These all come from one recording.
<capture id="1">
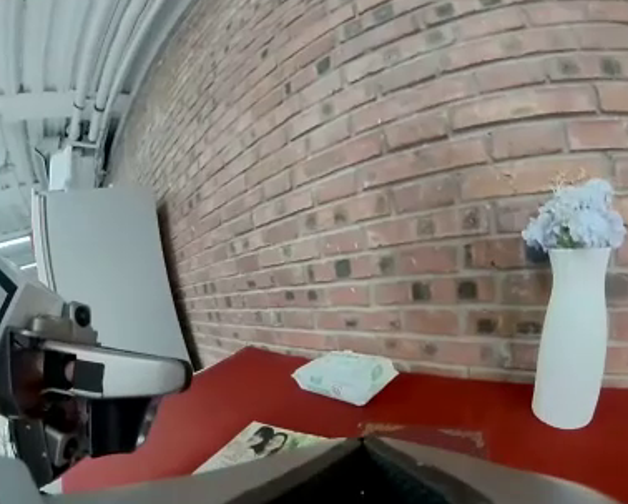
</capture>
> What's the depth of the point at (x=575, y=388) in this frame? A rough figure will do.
17 centimetres
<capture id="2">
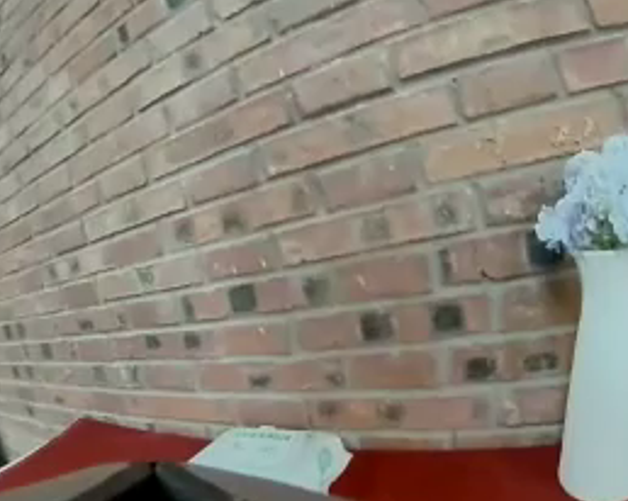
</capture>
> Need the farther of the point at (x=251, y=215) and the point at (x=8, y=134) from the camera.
The point at (x=8, y=134)
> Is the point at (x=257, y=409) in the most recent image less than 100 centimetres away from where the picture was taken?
Yes
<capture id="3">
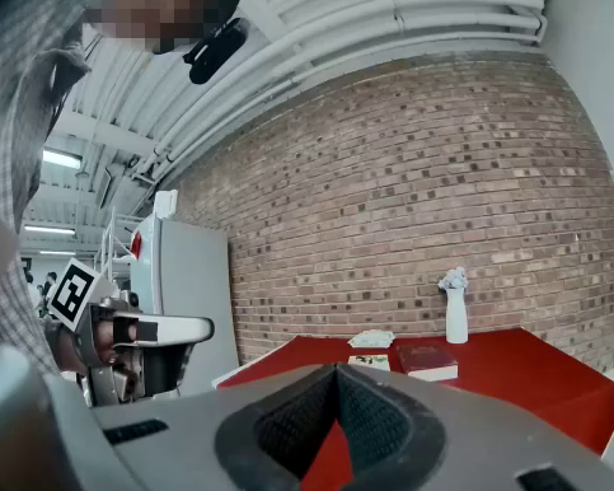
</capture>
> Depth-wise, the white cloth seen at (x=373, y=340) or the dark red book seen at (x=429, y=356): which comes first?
The dark red book
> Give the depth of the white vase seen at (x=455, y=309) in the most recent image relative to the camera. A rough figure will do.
62 centimetres
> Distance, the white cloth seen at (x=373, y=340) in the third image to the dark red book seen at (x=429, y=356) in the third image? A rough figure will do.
30 centimetres
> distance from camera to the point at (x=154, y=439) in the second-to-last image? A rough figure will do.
55 centimetres
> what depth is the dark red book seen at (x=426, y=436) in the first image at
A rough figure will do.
21 centimetres
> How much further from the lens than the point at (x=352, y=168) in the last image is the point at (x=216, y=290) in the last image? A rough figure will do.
20 centimetres
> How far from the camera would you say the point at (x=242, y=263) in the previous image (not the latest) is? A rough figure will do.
51 centimetres
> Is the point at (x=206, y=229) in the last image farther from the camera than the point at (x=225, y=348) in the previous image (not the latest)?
Yes
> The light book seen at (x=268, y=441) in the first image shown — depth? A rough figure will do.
29 centimetres
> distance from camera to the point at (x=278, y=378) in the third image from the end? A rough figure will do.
54 centimetres
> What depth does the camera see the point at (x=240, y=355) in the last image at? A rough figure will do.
133 centimetres
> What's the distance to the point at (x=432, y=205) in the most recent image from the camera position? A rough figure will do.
81 centimetres
